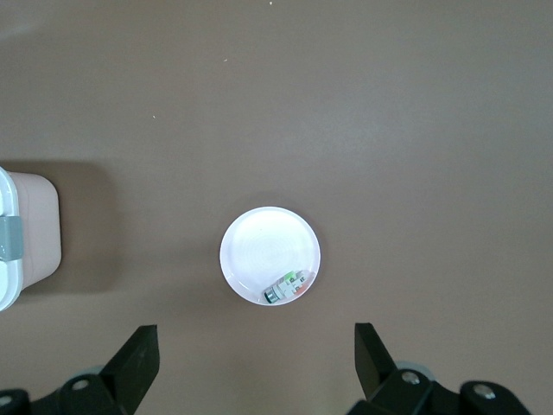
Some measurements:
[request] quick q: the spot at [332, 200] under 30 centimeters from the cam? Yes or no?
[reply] No.
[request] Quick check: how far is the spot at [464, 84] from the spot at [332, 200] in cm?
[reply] 31.5
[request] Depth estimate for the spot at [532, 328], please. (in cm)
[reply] 62.8
